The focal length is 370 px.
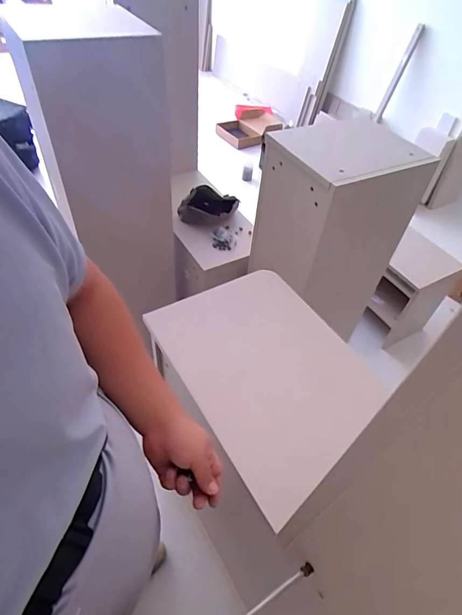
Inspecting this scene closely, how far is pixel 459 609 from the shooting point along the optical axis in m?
0.442

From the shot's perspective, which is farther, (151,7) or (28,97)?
(151,7)

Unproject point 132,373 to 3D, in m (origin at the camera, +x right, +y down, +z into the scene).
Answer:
(-0.138, 0.094, 0.527)

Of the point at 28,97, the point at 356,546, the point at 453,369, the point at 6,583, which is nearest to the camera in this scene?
the point at 6,583

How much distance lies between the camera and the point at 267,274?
0.868m

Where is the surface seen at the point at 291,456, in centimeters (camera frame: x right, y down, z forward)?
(11.3, 27.9, 69.8)

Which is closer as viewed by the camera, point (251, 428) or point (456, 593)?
point (456, 593)

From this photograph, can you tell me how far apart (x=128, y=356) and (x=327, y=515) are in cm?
36.0

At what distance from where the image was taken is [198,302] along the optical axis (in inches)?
31.29

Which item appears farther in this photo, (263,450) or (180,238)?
(180,238)

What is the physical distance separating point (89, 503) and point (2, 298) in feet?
0.650

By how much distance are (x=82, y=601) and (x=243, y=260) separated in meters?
1.190

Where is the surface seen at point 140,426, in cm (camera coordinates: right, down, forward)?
(-12.8, 16.7, 52.8)

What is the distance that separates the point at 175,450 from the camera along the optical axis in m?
0.525

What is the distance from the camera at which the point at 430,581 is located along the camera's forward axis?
0.463 meters

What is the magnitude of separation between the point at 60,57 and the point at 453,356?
0.970 metres

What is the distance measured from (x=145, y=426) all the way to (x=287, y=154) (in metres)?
0.771

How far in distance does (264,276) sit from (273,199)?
1.220 ft

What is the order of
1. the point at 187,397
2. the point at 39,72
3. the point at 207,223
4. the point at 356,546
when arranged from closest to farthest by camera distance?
the point at 356,546
the point at 187,397
the point at 39,72
the point at 207,223

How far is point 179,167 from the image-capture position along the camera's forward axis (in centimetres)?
176.3

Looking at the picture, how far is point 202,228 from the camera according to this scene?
4.896 feet

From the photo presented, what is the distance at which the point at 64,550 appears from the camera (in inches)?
11.99

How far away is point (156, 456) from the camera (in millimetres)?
529
